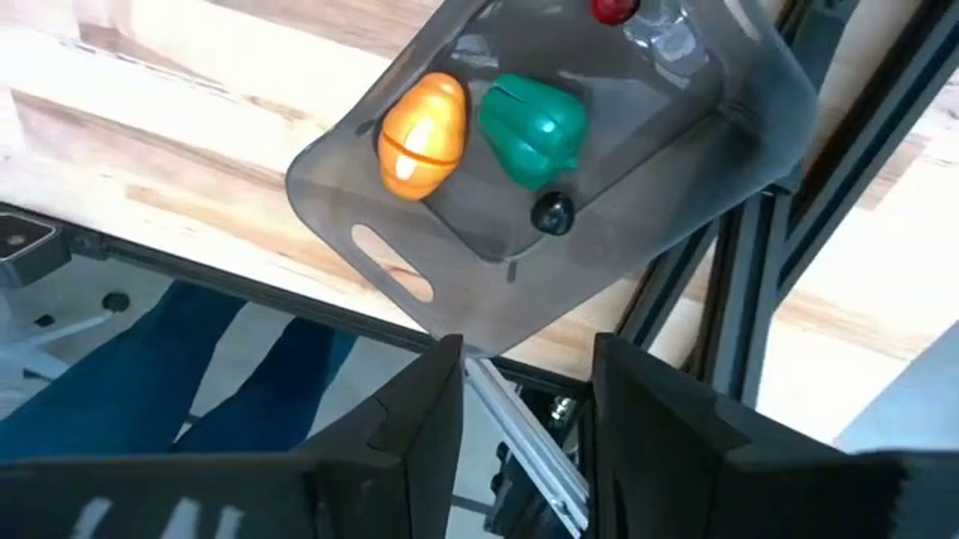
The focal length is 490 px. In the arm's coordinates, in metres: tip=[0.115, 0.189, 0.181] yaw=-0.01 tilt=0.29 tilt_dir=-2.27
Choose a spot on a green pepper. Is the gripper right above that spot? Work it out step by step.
Green pepper: at (531, 119)
Where the gripper would land: (571, 137)
Gap right in the picture ≈ -0.020 m
Gap up in the picture ≈ 0.008 m
Picture right, in the arm's axes = (cos(yaw), sin(yaw)) = (cos(-0.01), sin(-0.01)) = (1.000, -0.010)
Picture up, in the arm's axes = (-sin(yaw), cos(yaw)) = (0.010, 1.000)
Move = gap right × picture right + gap up × picture up = -0.020 × (1.000, -0.010) + 0.008 × (0.010, 1.000) = (-0.020, 0.008) m
Goal = tip + move = (0.115, 0.189) + (-0.020, 0.008) = (0.095, 0.197) m
Length of the move = √((-0.020)² + 0.008²) = 0.022 m
Lined up (within 0.02 m)? 0.022 ≥ 0.02, so no
